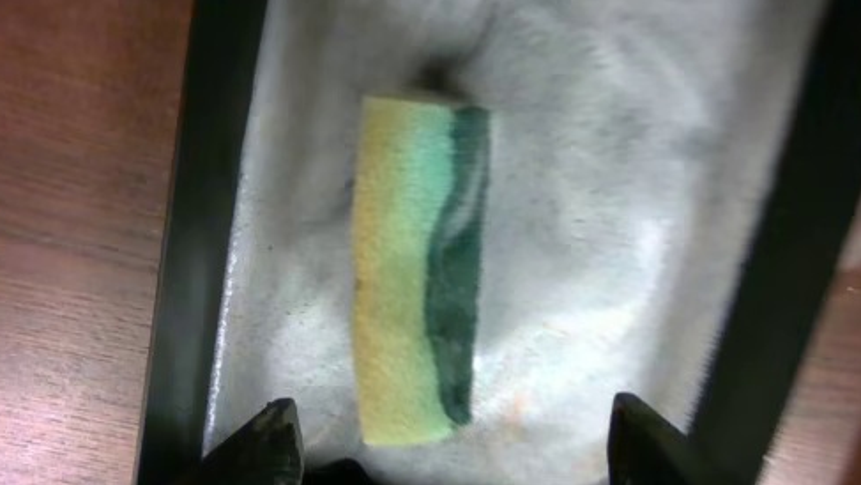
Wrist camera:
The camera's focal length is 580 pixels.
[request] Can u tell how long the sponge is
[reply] 0.091 m.
